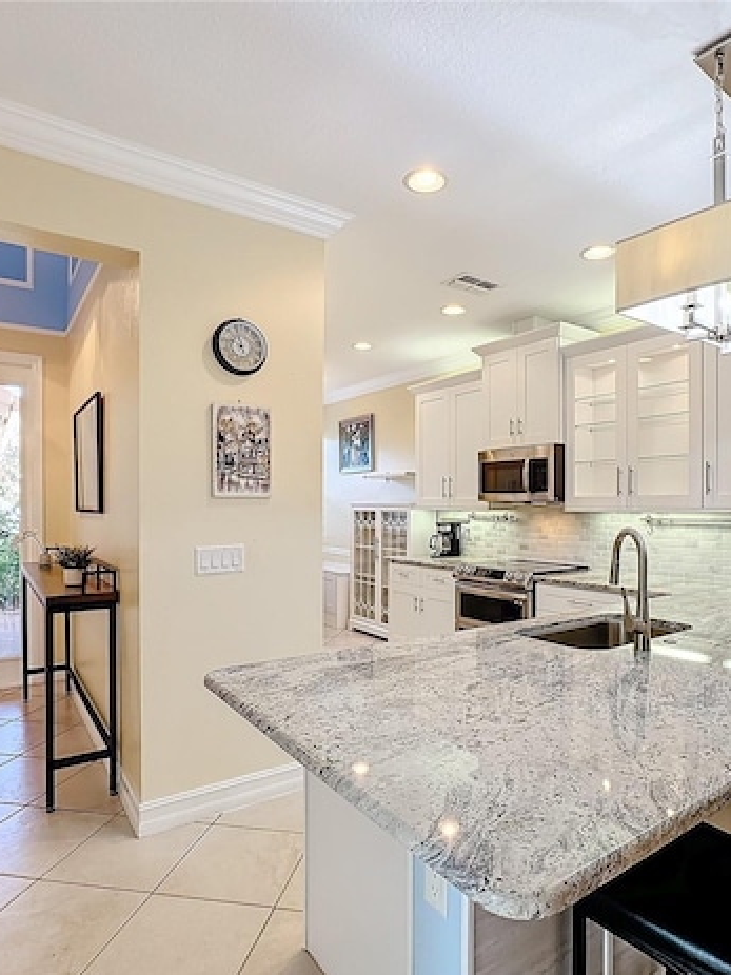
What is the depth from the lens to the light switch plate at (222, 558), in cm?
267.6
